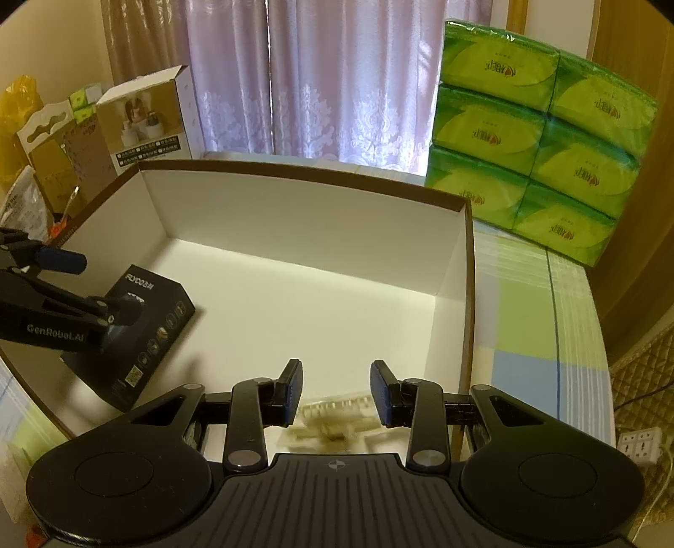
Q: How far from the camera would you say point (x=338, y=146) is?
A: about 51.3 inches
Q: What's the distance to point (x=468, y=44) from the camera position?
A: about 9.5 inches
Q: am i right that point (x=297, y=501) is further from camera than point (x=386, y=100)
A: no
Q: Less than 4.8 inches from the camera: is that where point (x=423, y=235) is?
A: no
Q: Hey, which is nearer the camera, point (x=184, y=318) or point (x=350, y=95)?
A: point (x=184, y=318)
